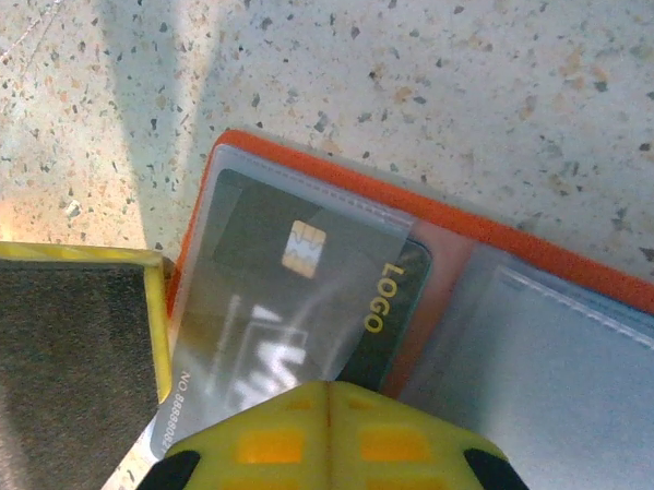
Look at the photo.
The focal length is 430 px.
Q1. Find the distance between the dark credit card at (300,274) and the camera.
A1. Roughly 0.103 m from the viewpoint.

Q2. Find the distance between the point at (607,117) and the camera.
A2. Roughly 0.075 m from the viewpoint.

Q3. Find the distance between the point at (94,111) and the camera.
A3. Roughly 0.134 m from the viewpoint.

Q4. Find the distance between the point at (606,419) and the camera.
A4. Roughly 0.078 m from the viewpoint.

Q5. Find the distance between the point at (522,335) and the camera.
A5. Roughly 0.083 m from the viewpoint.

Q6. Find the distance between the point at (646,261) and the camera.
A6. Roughly 0.074 m from the viewpoint.

